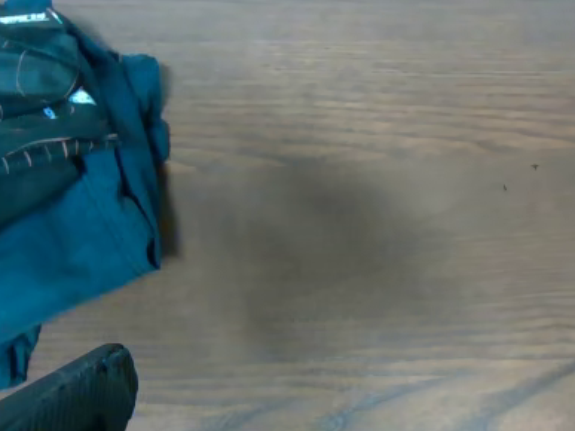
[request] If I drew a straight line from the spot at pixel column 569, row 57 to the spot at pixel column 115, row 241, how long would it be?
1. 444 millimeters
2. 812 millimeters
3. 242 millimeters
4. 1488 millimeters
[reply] 1. 444 millimeters
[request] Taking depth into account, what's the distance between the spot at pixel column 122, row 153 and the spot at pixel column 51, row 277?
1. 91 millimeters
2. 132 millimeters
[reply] 1. 91 millimeters
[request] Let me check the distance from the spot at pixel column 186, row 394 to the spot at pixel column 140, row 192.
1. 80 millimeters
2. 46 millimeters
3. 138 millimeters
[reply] 3. 138 millimeters
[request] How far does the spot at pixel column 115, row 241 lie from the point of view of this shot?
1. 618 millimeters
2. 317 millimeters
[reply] 2. 317 millimeters
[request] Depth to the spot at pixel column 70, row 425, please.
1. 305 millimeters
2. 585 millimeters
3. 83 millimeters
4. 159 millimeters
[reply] 3. 83 millimeters
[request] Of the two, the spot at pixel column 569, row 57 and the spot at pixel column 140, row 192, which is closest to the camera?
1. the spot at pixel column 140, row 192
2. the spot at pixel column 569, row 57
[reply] 1. the spot at pixel column 140, row 192
